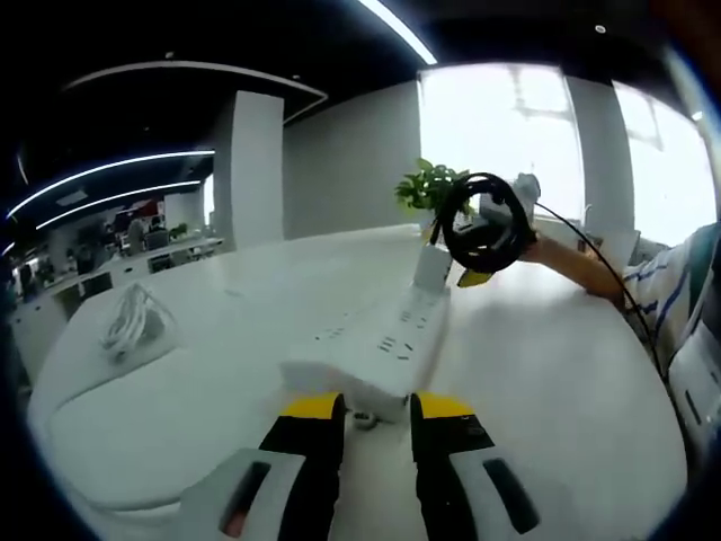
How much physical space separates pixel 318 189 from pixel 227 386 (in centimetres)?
312.3

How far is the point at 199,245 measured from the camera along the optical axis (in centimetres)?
208.2

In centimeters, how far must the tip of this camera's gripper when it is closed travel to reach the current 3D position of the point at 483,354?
11.2

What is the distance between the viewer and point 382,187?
252.0 cm

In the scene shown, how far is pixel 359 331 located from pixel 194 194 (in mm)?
5525

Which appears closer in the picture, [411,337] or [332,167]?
[411,337]

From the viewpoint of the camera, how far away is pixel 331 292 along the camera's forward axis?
356 millimetres

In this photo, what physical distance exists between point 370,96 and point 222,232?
8.218 ft

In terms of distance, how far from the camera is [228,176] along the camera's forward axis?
88.19 inches

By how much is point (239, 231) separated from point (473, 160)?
105.58 inches

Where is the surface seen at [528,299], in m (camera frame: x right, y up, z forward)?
(0.225, -0.028, 0.284)

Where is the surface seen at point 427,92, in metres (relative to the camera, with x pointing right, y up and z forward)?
(0.634, 2.105, 2.006)

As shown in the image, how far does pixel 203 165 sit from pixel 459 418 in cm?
524.7

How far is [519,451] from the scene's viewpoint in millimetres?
82

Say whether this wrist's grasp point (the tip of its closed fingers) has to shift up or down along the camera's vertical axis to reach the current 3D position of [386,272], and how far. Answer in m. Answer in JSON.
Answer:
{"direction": "up", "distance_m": 0.065}

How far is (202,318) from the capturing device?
0.252 metres

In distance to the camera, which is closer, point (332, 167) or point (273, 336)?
point (273, 336)

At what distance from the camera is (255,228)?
258.1 cm

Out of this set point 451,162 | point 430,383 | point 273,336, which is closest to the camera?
point 430,383

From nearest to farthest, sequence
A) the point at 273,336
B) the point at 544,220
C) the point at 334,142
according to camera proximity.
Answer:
the point at 273,336 → the point at 544,220 → the point at 334,142

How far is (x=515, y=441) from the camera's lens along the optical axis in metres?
0.090

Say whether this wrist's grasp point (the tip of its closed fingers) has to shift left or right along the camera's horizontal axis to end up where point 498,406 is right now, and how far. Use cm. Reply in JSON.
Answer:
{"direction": "right", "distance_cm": 8.4}

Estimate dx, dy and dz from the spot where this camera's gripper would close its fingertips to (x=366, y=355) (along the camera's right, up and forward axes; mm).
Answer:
(0, 6, 8)

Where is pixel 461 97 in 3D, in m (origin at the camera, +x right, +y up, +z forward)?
(0.953, 1.928, 1.824)

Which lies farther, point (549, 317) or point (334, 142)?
point (334, 142)

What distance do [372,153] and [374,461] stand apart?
2826 millimetres

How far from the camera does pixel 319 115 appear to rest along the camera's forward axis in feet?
8.610
